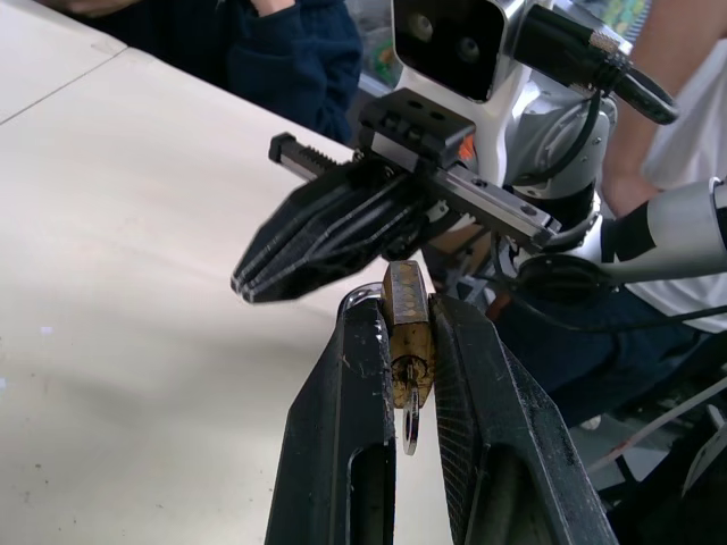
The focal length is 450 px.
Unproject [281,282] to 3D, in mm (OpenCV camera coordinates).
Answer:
(-23, 2, 127)

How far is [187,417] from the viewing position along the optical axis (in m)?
0.21

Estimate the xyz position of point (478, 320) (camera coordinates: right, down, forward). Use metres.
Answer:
(0.022, 0.009, 0.084)

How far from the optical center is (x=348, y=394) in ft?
0.21

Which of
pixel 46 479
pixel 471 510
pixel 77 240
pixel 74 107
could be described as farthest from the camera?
pixel 74 107

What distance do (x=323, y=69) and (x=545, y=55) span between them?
2.035ft

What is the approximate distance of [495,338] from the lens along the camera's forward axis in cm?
7.7

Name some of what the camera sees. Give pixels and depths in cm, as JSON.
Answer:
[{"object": "brass padlock", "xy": [407, 330], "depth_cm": 9.1}]

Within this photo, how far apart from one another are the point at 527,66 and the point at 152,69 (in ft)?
1.70

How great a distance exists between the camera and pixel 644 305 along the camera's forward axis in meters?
0.73

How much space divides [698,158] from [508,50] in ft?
2.47

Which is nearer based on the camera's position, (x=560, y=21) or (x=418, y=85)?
(x=560, y=21)

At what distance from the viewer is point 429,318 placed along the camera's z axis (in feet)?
0.30

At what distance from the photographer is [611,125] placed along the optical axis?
24.7cm

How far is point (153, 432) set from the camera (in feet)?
0.66

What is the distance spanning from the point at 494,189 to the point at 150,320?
0.20 meters

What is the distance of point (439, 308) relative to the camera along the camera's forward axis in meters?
0.09

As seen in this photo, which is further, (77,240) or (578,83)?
(77,240)
